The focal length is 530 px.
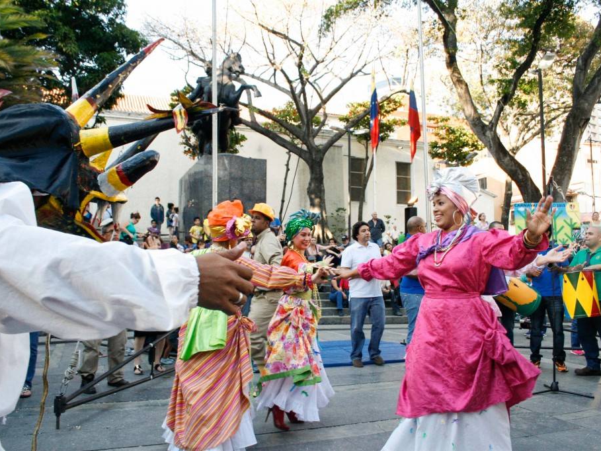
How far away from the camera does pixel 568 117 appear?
1451cm

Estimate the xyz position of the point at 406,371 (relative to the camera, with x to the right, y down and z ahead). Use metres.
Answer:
(0.73, 1.01, 3.69)

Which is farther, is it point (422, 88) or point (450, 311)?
point (422, 88)

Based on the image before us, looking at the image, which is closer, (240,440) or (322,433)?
(240,440)

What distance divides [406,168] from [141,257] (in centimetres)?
2900

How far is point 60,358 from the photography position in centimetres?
795

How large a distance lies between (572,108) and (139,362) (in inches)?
504

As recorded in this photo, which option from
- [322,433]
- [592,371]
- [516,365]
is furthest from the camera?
[592,371]

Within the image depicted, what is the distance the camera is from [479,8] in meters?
17.9

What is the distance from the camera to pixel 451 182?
4.01 meters

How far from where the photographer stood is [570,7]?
14267 millimetres

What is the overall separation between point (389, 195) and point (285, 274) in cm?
2468

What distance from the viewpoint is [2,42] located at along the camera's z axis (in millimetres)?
4037

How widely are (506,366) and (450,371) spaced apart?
1.18 ft

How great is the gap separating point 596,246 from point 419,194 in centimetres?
2118

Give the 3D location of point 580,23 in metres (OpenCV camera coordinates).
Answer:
(8.77, -6.33, 16.83)

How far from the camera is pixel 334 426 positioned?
5.07 meters

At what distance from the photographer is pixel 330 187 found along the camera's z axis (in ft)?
89.9

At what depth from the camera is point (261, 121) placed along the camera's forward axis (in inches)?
1039

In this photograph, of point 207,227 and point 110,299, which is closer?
point 110,299

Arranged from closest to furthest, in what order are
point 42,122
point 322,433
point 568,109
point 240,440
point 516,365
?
point 42,122 < point 516,365 < point 240,440 < point 322,433 < point 568,109

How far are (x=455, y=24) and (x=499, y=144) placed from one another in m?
3.71

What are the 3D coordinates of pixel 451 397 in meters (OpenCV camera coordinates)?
(0.95, 1.08, 3.37)
